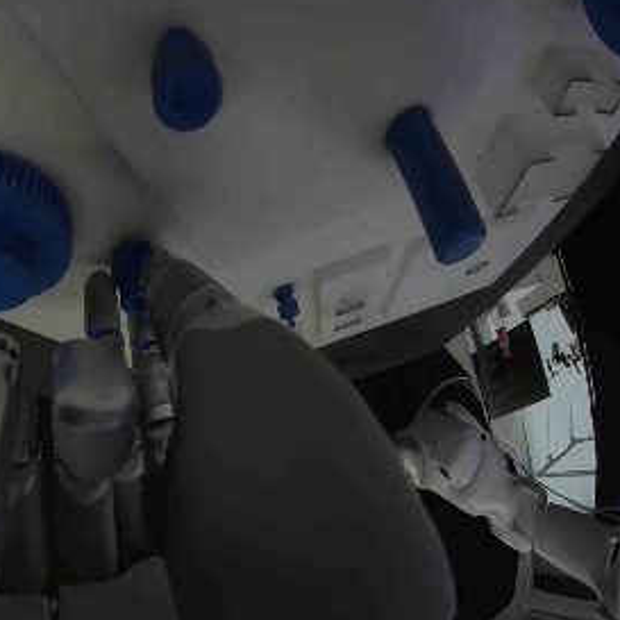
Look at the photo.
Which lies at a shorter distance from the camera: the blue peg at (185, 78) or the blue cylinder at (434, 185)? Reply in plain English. The blue peg is closer to the camera.
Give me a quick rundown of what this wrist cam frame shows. A grey robot hand grips a small blue ridged part by a pale surface with blue cylinders and a big blue gear, with another robot arm at lower right.
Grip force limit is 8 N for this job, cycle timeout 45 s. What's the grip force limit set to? 8 N
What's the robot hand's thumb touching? A small blue ridged part
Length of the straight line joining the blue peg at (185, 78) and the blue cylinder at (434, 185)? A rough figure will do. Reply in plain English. About 71 mm apart.
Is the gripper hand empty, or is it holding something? Holding a small part
